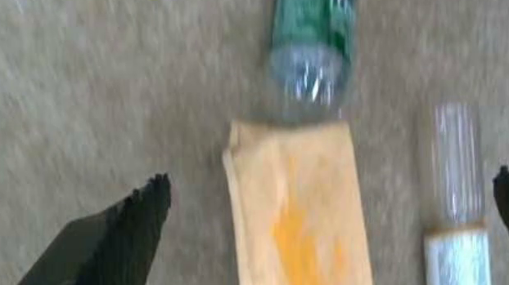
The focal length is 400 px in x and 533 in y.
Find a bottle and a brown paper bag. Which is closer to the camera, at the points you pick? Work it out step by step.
Bottle: at (311, 56), depth ≈ 25.6 cm
Brown paper bag: at (306, 281), depth ≈ 22.5 cm
Depths: 22.5 < 25.6
Closer: brown paper bag
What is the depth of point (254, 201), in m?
0.215
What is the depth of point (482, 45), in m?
0.408
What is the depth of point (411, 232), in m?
0.355
